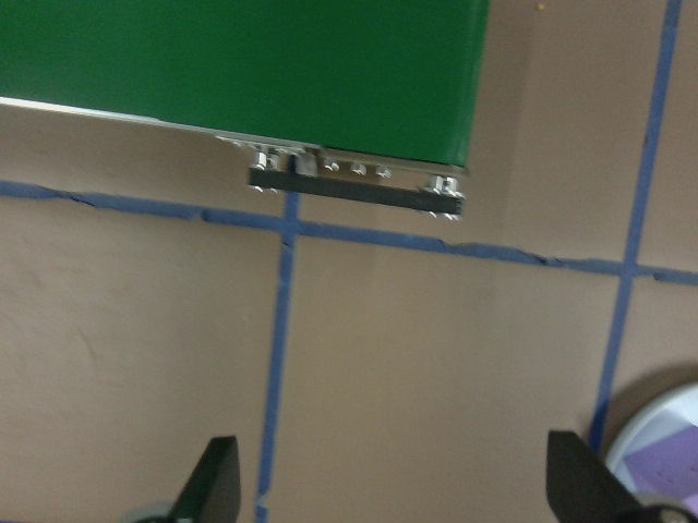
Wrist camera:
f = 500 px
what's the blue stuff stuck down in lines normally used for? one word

Masking

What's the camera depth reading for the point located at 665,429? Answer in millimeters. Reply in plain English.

Its depth is about 378mm.

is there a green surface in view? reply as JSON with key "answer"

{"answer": "yes"}

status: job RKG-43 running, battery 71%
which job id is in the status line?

RKG-43

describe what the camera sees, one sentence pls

A brown surface marked into a grid with blue tape, with a large green panel with a metal edge at the top, dark gripper fingers at the bottom and part of a round white item holding something purple at the right.

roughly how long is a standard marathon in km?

About 42.2 km

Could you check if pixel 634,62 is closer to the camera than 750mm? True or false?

True.

